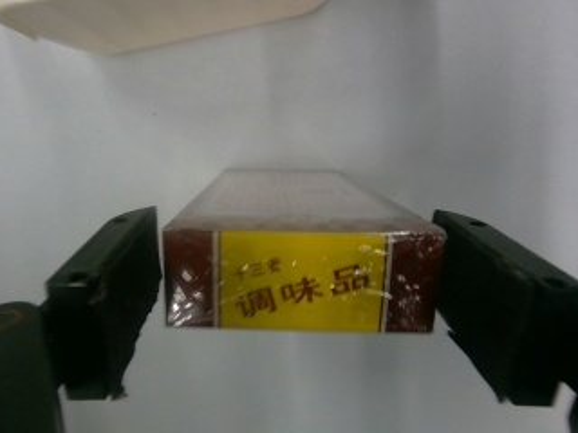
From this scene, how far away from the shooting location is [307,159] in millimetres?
203

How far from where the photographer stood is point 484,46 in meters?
0.20

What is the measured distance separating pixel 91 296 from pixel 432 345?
20.8 centimetres

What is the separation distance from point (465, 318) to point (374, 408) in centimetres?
17.4

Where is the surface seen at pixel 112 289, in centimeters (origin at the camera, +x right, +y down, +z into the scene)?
(-3.2, 1.3, 6.8)

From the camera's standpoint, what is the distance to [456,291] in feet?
0.29

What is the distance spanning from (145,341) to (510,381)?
0.629 feet

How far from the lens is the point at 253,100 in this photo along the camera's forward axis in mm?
195

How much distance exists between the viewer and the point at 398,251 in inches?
3.28

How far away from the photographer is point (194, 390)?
224mm

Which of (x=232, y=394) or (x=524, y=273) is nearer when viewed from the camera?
(x=524, y=273)

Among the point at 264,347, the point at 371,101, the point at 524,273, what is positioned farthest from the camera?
the point at 264,347

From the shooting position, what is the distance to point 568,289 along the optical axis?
67mm

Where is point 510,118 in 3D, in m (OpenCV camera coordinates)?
(0.110, -0.049, 0.206)

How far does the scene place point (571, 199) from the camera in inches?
8.52

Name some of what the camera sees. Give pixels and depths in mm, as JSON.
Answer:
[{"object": "seasoning box", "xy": [304, 262], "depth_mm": 83}]

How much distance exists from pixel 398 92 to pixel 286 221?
14.7 cm

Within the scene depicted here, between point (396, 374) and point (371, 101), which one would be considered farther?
point (396, 374)
